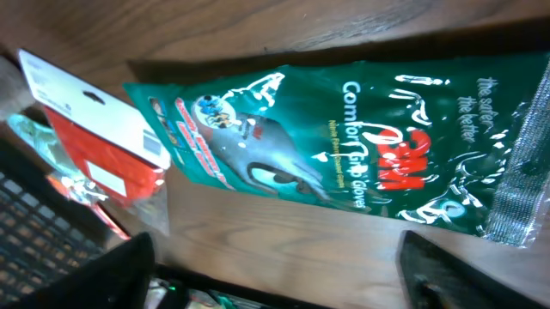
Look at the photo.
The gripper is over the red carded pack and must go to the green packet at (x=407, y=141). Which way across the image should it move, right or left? Right.
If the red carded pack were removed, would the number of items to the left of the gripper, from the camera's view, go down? Yes.
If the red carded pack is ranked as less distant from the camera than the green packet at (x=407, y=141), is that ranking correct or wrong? Wrong.
